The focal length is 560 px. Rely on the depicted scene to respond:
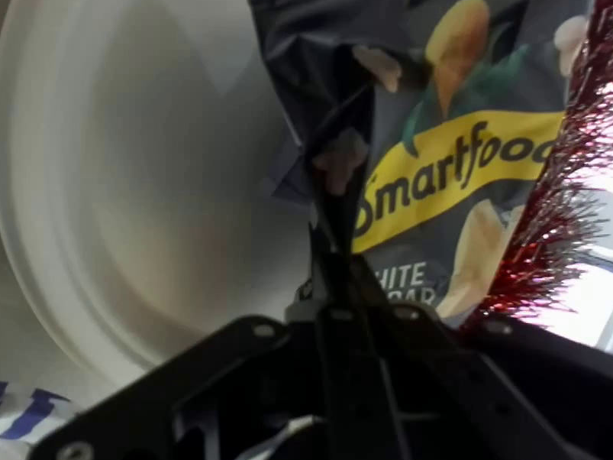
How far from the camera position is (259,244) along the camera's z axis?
23.7 centimetres

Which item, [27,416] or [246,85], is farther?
[246,85]

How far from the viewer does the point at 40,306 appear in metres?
0.17

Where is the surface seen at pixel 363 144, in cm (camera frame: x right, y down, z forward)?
(1.5, -2.3, 15.1)

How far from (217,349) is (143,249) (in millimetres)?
100

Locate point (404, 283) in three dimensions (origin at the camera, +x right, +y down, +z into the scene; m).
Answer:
(0.031, 0.017, 0.184)

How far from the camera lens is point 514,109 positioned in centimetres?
16.7

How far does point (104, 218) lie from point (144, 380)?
100 millimetres

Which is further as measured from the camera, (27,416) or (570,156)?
(570,156)

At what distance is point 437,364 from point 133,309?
0.429 ft

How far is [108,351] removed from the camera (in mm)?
188

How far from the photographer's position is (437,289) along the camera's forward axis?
7.60 inches

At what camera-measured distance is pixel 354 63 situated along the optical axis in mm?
143

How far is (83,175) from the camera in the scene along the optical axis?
17.5 centimetres

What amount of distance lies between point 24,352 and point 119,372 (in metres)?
0.03

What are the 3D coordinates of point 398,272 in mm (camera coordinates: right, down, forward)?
(28, 13, 180)

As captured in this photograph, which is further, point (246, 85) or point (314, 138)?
point (246, 85)

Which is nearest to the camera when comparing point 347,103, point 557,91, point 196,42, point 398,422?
point 398,422

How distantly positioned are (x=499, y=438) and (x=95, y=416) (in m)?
0.06

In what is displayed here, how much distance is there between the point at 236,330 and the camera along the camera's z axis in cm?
12.0

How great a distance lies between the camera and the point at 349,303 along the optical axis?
0.14 meters

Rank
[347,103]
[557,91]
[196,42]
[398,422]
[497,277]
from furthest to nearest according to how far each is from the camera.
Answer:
[497,277], [196,42], [557,91], [347,103], [398,422]
